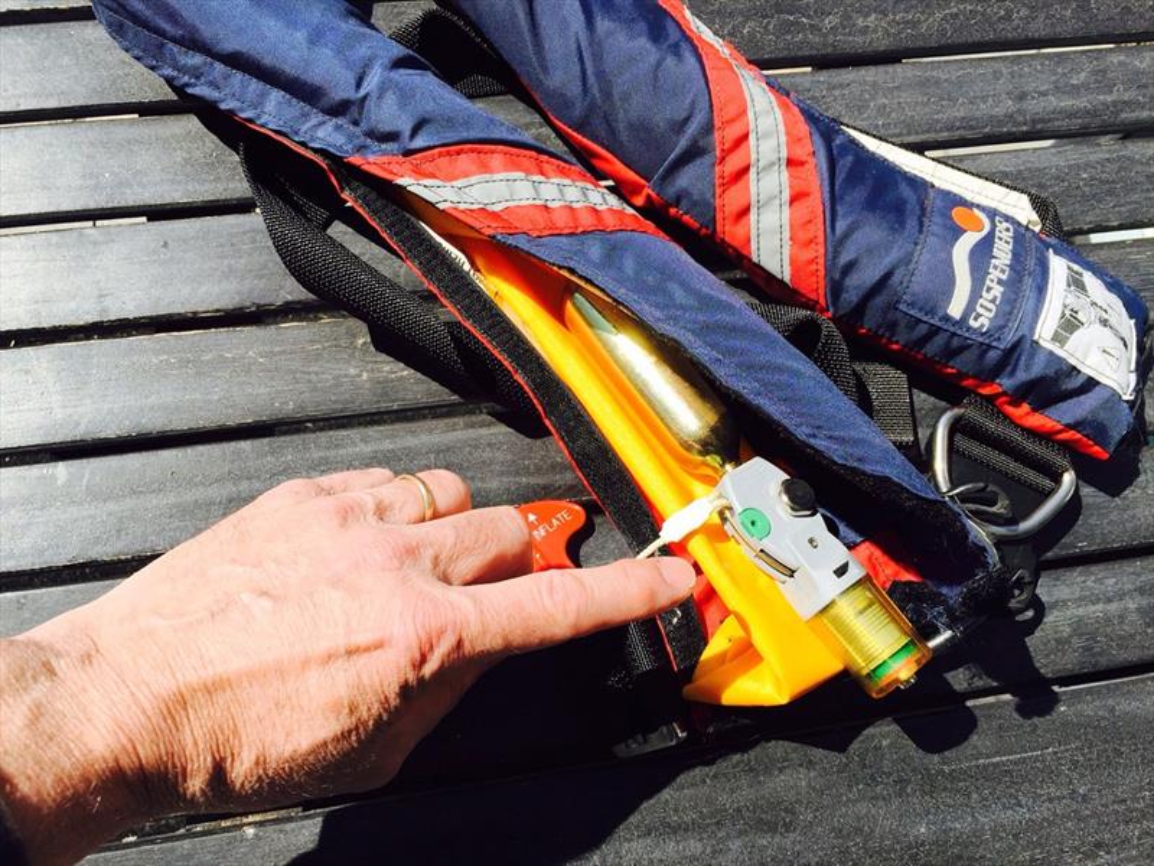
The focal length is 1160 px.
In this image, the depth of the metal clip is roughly 44.1cm.
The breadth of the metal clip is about 5.4cm.
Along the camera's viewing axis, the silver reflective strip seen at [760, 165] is 46.0cm out.
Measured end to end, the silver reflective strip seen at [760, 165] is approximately 11.3cm.
